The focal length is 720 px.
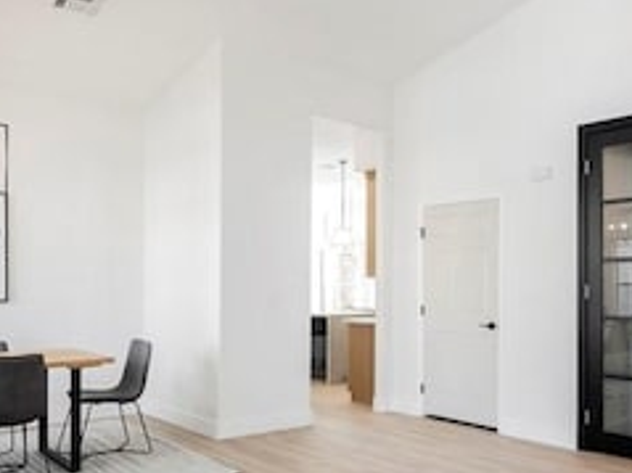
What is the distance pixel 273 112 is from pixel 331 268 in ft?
16.2

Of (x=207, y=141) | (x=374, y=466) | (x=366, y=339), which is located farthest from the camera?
(x=366, y=339)

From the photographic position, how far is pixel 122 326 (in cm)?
729

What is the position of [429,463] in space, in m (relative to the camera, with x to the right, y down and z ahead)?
(0.85, 1.68, 5.13)

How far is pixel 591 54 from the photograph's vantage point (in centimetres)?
561

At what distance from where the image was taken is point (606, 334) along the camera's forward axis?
5292mm

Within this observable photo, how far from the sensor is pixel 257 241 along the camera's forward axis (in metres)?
6.32

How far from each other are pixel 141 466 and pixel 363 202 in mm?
5887

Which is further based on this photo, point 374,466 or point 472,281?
point 472,281

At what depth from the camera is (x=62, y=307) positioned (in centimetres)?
699

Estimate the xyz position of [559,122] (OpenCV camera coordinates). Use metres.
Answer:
(2.01, -0.91, 5.81)

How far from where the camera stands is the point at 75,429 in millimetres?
5088

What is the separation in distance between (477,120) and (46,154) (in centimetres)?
401

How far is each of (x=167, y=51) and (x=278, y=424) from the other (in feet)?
11.1

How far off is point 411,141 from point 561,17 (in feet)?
6.30

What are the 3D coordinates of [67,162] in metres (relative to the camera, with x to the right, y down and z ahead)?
(-2.32, -0.68, 7.12)

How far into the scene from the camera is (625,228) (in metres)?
5.31

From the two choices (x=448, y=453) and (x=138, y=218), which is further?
(x=138, y=218)

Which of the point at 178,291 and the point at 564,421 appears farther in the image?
the point at 178,291

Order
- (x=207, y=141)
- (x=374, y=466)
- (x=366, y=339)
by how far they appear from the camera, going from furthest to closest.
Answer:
1. (x=366, y=339)
2. (x=207, y=141)
3. (x=374, y=466)

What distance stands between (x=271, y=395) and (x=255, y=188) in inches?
71.1

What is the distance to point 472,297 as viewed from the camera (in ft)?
21.5

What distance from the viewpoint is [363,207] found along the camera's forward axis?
1034 centimetres
